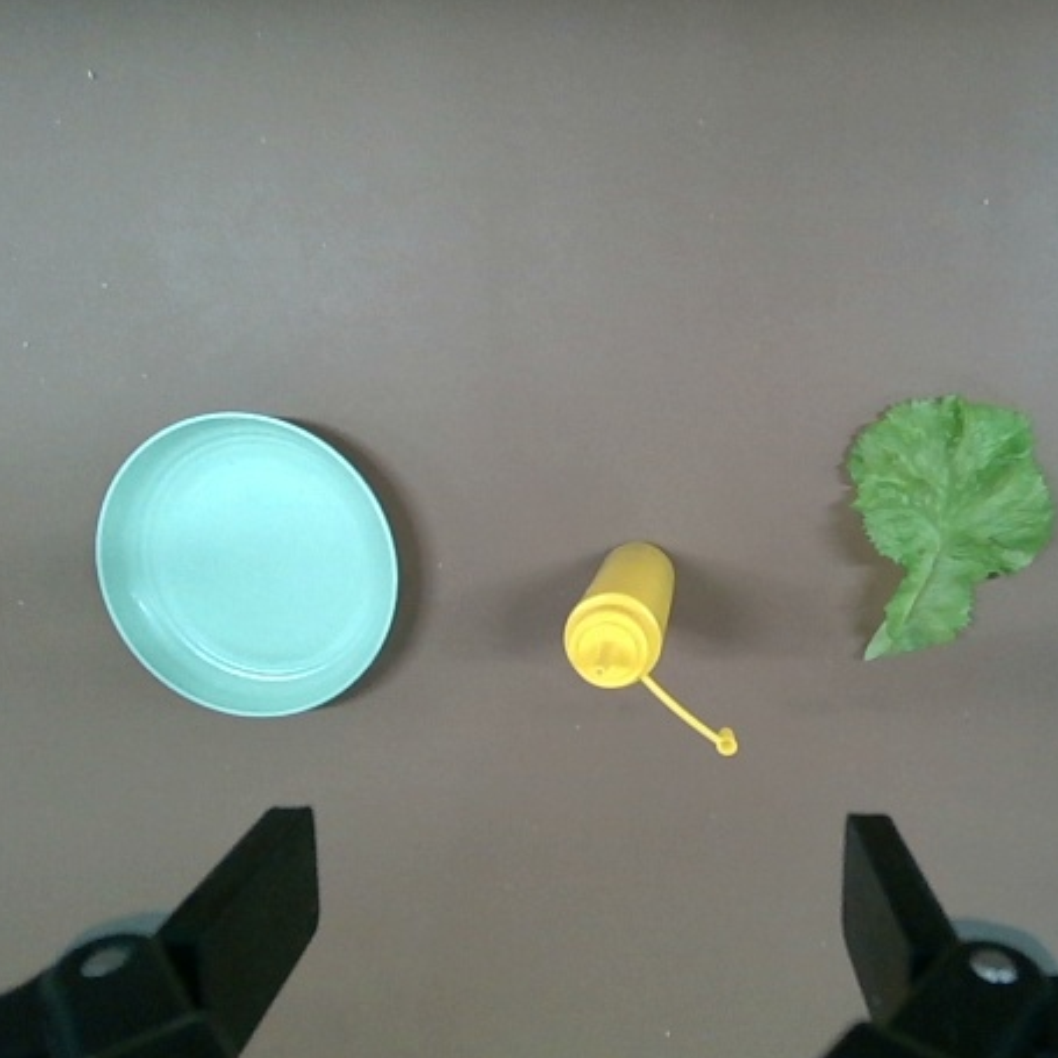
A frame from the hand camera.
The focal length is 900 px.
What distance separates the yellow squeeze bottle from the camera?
About 42.8 centimeters
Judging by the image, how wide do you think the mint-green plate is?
About 19.6 centimeters
